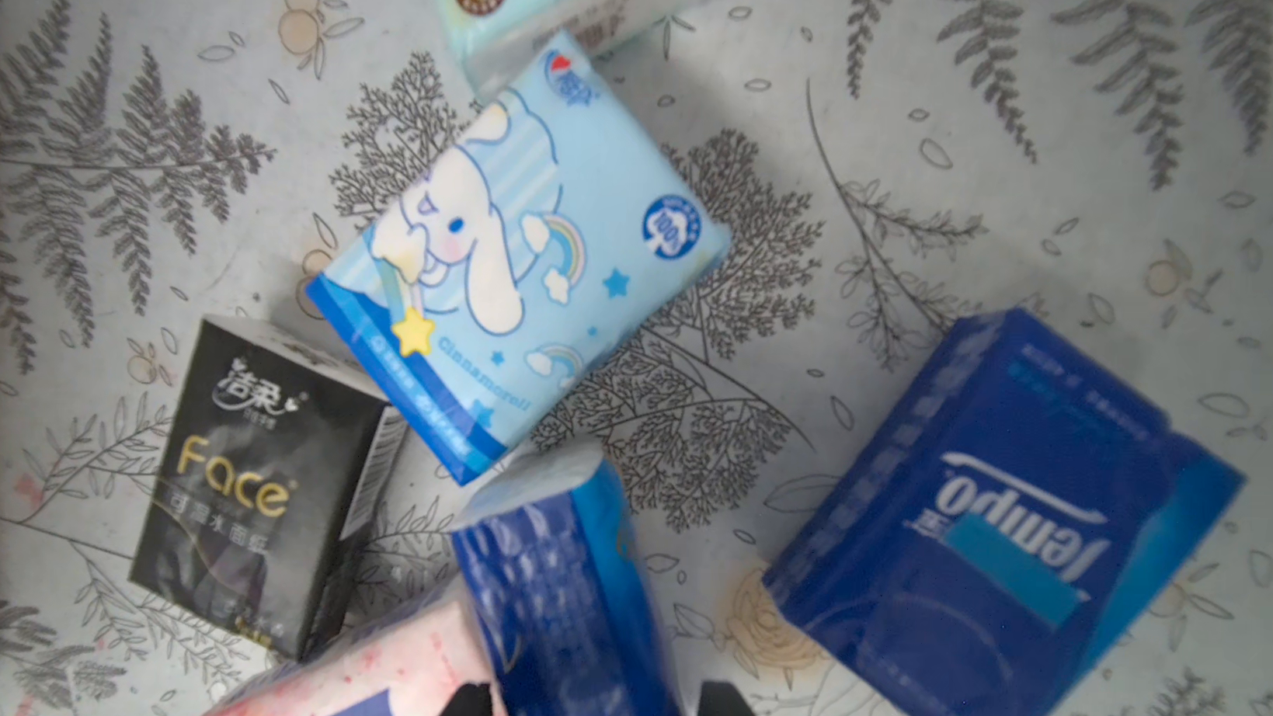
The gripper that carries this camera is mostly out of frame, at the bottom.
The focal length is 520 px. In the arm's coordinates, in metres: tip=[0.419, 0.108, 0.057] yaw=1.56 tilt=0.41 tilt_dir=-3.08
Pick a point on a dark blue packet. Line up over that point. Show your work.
Dark blue packet: pixel (566, 592)
Where the gripper would land: (597, 712)
Gap right in the picture ≈ -0.004 m
Gap up in the picture ≈ 0.027 m
Picture right, in the arm's axes = (cos(yaw), sin(yaw)) = (cos(1.56), sin(1.56)) = (0.011, 1.000)
Picture up, in the arm's axes = (-sin(yaw), cos(yaw)) = (-1.000, 0.011)
Move = gap right × picture right + gap up × picture up = -0.004 × (0.011, 1.000) + 0.027 × (-1.000, 0.011) = (-0.027, -0.004) m
Goal = tip + move = (0.419, 0.108) + (-0.027, -0.004) = (0.392, 0.104) m
Length of the move = √((-0.027)² + (-0.004)²) = 0.027 m
Lined up already (within 0.02 m)? 0.027 ≥ 0.02, so no
